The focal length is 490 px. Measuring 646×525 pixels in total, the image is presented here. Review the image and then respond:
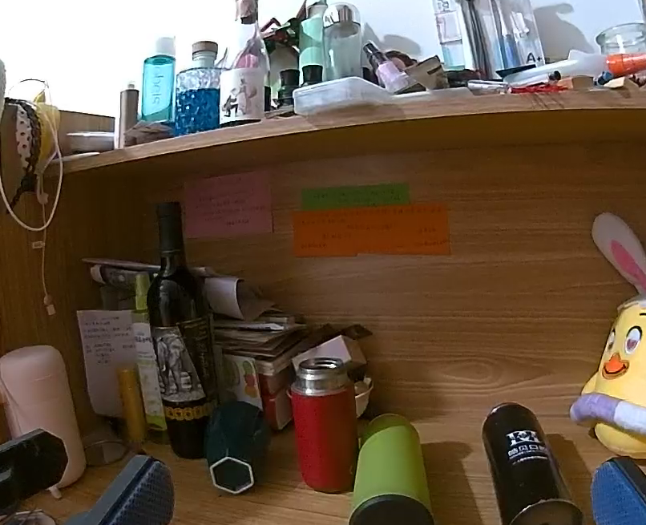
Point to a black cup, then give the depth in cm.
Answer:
(531, 484), 32.1 cm

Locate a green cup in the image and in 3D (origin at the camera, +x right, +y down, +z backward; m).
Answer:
(389,488), at (0.047, 0.169, -0.340)

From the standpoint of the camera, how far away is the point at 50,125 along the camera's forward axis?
0.52 metres

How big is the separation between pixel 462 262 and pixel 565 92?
294mm

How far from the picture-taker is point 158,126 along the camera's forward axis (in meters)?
0.52

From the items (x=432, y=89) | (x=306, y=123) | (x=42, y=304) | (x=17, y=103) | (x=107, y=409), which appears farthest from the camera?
(x=107, y=409)

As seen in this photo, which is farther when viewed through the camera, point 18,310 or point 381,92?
point 18,310

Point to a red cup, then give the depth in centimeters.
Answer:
(321, 432), 44.2 centimeters

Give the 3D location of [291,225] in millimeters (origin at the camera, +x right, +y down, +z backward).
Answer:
(-43, -50, -673)

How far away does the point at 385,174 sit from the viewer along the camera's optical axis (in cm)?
61.8

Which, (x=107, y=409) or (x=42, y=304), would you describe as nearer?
(x=42, y=304)

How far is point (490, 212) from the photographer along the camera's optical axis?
57.4cm

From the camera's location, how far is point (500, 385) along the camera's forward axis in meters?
0.59

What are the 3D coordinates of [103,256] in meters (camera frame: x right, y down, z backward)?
(-0.315, -0.015, -0.662)

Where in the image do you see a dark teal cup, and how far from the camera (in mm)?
(232, 449), 455 mm

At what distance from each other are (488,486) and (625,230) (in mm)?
326

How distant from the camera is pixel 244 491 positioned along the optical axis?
0.46 metres

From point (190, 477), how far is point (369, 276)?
0.33 m

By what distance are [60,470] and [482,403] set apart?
0.56m

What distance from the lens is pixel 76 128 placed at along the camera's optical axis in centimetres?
60.1

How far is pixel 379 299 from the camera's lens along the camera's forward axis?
0.64 m
